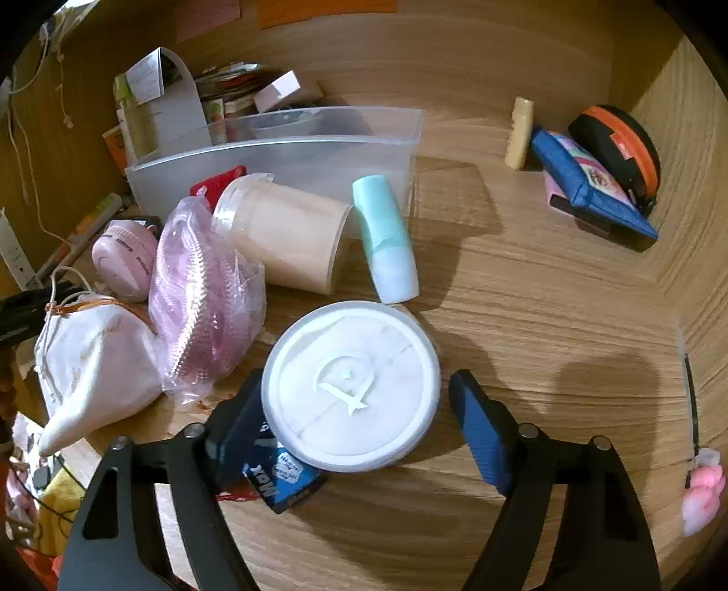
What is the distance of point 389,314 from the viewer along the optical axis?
100 mm

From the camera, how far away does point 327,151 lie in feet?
0.484

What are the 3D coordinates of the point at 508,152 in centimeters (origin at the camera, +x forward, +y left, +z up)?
(30.3, -20.1, 20.4)

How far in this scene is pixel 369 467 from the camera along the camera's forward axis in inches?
3.08

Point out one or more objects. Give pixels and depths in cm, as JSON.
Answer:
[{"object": "mint roll", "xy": [387, 240], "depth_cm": 14.2}, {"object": "blue packet", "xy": [286, 482], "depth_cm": 9.2}, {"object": "round white lidded tub", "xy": [352, 387], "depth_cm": 9.0}, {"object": "beige cylinder", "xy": [286, 237], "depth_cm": 13.2}]

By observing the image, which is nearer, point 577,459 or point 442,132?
point 577,459

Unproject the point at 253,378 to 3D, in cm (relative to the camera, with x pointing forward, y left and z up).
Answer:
(9.7, 4.0, -2.9)

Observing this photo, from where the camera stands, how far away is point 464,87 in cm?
27.9

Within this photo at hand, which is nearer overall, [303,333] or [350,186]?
[303,333]

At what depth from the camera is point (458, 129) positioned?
0.329 m

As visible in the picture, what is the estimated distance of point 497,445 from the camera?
0.216ft

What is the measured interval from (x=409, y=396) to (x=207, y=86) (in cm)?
40.6

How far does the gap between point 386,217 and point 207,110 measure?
0.338 meters

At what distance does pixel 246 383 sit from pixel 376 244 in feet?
0.303

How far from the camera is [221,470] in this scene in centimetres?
6.0

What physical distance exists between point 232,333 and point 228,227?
0.184 feet

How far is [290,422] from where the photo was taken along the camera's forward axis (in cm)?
8.6

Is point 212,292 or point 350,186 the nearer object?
point 212,292
